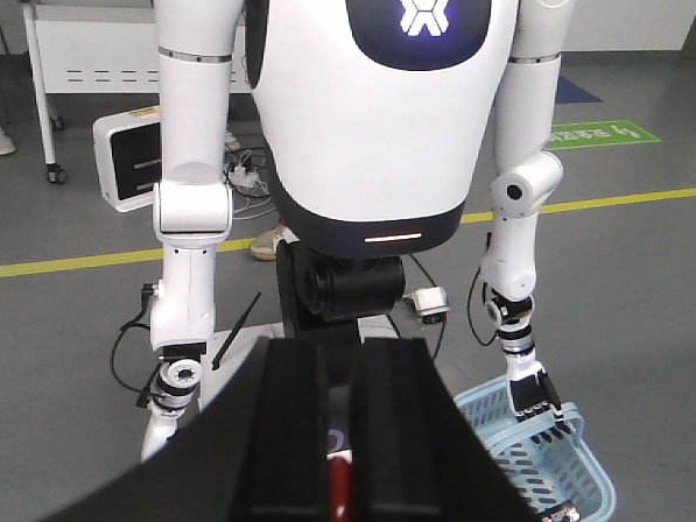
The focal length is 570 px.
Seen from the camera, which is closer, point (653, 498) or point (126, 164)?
point (653, 498)

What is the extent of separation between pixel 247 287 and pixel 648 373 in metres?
1.253

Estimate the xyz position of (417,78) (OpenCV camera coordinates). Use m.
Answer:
(0.075, -0.197, 0.611)

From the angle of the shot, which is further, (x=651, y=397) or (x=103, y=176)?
(x=103, y=176)

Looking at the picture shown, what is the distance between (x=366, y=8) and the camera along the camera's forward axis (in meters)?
0.568

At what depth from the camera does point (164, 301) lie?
2.579 feet

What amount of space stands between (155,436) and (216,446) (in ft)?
3.010

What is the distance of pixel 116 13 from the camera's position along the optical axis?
208.2 centimetres

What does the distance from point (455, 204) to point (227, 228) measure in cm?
29.5

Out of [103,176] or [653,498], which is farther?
[103,176]

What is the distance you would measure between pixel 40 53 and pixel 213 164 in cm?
176.2

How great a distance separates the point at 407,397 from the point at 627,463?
5.330ft

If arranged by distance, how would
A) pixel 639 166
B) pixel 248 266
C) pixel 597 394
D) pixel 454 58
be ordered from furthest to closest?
pixel 639 166
pixel 248 266
pixel 597 394
pixel 454 58

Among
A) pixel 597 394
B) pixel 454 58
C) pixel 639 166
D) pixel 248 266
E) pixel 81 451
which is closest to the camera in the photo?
pixel 454 58

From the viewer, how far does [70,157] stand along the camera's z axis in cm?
244.3

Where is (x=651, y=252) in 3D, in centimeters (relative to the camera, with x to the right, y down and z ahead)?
(117.8, -3.6, 226.1)

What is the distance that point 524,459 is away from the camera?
4.127 ft

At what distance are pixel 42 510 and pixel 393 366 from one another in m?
1.402

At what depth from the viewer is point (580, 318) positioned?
1911 mm

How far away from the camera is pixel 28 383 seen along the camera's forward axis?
1.493 meters

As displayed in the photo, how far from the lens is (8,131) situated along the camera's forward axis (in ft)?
8.481

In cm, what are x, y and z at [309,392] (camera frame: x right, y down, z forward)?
(-0.7, 2.3, 10.1)

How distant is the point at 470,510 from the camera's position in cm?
7.7
